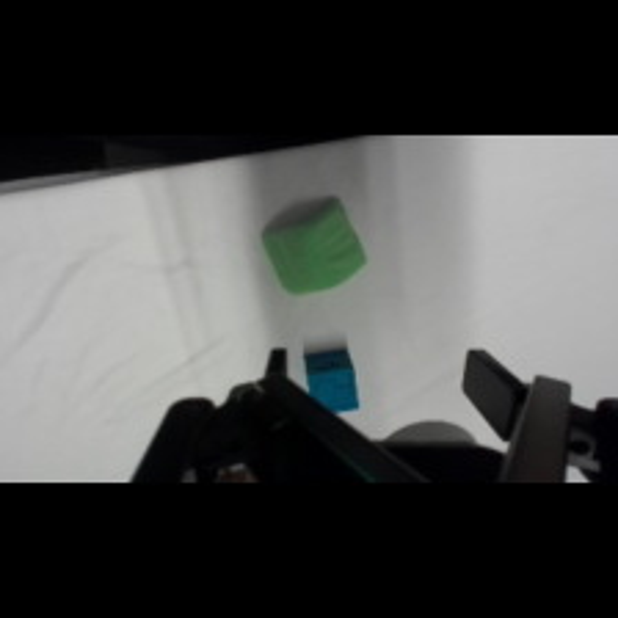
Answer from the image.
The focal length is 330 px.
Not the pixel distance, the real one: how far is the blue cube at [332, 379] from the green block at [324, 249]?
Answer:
around 148 mm
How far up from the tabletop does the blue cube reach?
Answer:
around 49 mm
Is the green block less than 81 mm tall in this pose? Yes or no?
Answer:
yes
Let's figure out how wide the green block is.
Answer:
around 99 mm
